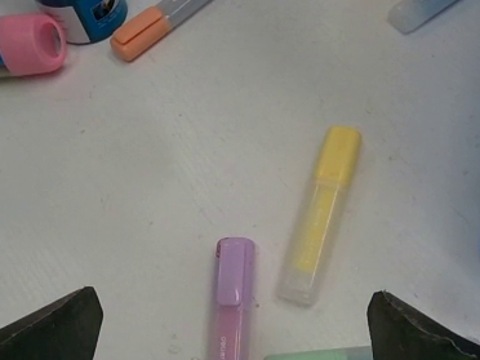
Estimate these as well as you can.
Q1. A point further along the ray from the yellow highlighter at pixel x=319, y=213 past the purple highlighter at pixel x=229, y=338 lies on which side of the purple highlighter at pixel x=229, y=338, left or right?
A1. left

Q2. If the camera photo were rotated 180 degrees, which side of the yellow highlighter at pixel x=319, y=213 would the purple highlighter at pixel x=229, y=338 appear on: right or left?
A2. right

Q3. Reading the picture as a north-up map, is the purple highlighter at pixel x=229, y=338 further north than the yellow highlighter at pixel x=319, y=213?
A3. no

